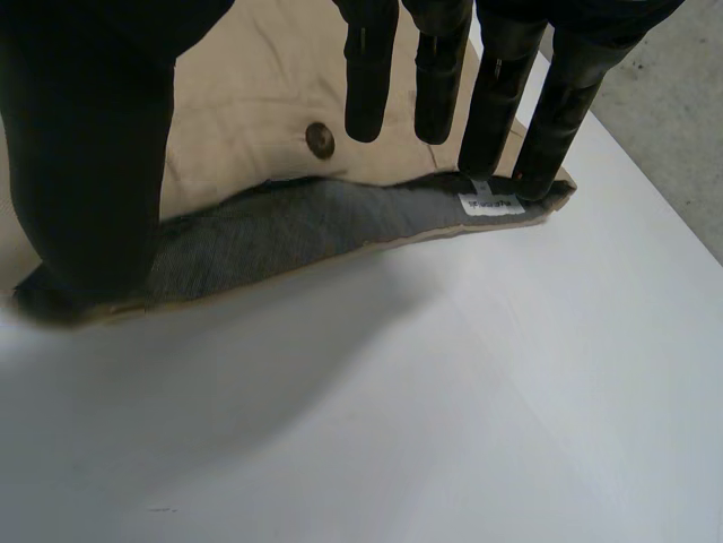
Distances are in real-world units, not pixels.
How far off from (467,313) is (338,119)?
0.126m

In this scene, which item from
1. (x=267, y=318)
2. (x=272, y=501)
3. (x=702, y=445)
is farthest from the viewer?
(x=702, y=445)

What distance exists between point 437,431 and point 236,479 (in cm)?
9.0

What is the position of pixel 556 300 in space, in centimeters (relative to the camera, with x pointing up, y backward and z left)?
(-2.2, -30.2, -13.5)

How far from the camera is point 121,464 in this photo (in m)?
0.123

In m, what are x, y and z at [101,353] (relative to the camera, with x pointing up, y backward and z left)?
(-0.026, -0.134, 0.078)

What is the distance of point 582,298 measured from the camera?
0.324 meters

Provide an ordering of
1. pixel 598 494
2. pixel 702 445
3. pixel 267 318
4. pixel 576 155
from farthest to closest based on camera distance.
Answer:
pixel 576 155
pixel 702 445
pixel 598 494
pixel 267 318

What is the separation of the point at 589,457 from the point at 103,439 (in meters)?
0.235

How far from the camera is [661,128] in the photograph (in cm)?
60.0

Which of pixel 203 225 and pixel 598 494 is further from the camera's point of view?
pixel 598 494

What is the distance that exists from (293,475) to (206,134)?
13.6 centimetres

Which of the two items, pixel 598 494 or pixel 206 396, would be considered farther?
pixel 598 494

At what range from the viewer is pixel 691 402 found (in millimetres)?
340

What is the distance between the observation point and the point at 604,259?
38.4 centimetres

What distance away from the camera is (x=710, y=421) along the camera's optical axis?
1.124ft

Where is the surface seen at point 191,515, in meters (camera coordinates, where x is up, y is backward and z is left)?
(-0.070, -0.126, 0.047)

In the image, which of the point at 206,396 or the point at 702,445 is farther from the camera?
the point at 702,445

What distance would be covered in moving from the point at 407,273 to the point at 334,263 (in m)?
0.044

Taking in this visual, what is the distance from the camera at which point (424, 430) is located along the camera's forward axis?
18.7 centimetres

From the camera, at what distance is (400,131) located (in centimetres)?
27.2

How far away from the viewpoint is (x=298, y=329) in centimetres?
17.7
